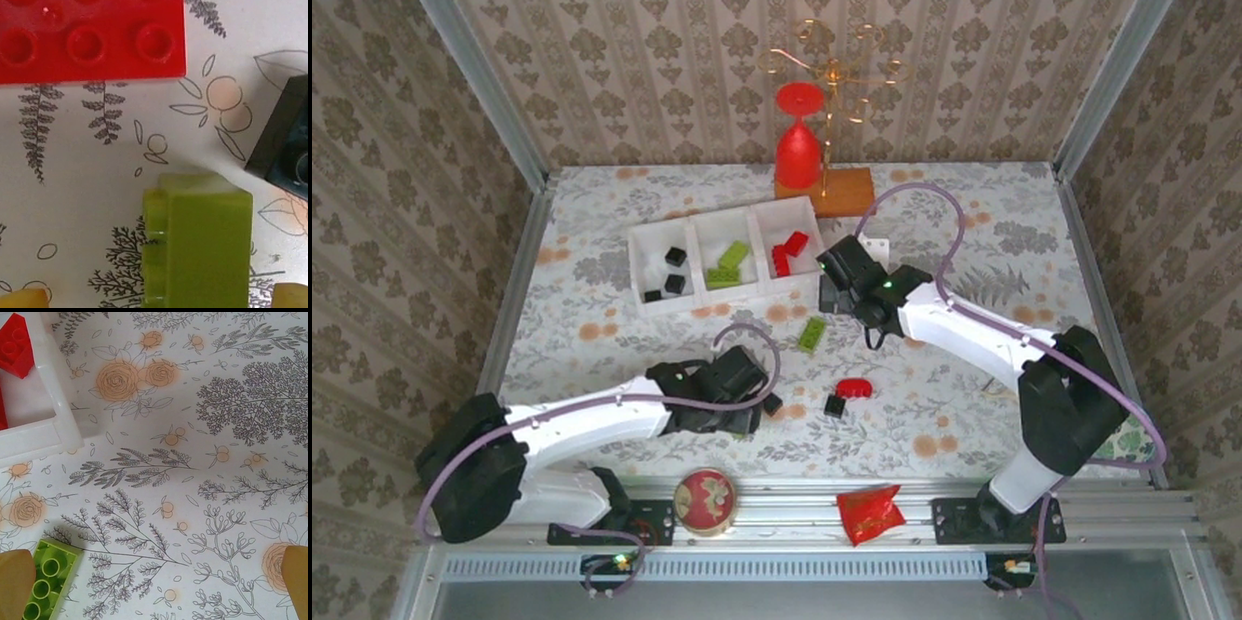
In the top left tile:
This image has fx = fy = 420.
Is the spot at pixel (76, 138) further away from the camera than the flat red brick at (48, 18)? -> yes
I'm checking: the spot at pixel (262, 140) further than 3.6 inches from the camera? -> yes
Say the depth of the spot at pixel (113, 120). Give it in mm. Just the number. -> 122
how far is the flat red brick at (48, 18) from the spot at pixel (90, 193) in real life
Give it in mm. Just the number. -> 50
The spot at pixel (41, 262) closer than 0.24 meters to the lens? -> yes
